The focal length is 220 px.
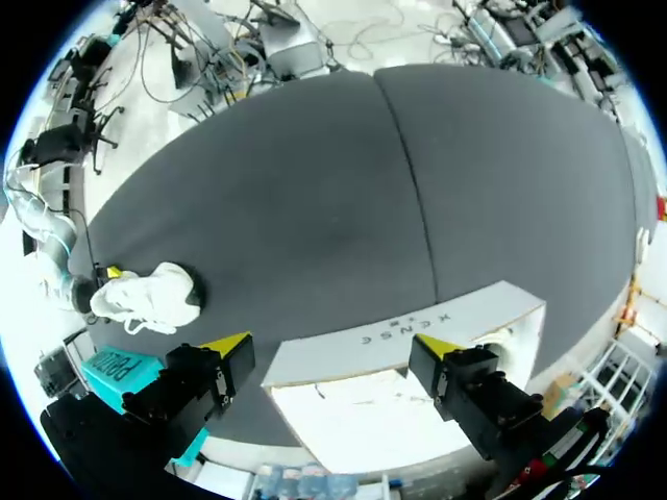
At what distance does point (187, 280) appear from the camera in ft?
0.897

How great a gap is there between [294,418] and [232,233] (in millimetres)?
276

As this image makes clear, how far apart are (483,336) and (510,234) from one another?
180 millimetres

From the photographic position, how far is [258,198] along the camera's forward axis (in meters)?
0.281

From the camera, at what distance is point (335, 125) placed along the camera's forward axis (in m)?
0.257

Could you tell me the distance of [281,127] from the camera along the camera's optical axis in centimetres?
26.1

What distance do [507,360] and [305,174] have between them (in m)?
0.366

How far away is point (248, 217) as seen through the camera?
287 millimetres

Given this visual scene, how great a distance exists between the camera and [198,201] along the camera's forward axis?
287 millimetres

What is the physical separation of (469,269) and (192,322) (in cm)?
47.1

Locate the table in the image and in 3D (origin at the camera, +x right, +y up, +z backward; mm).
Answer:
[302,219], at (-41, 48, -283)

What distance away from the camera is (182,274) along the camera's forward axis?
27.9 cm

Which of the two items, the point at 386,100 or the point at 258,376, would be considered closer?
the point at 386,100

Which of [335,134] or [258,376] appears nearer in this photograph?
[335,134]

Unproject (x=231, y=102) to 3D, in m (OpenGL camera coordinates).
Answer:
(-0.512, 0.765, -0.815)

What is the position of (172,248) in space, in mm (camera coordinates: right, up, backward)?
(-278, 13, -304)

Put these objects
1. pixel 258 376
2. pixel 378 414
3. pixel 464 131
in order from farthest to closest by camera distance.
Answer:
pixel 258 376, pixel 464 131, pixel 378 414

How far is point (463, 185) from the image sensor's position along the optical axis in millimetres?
259
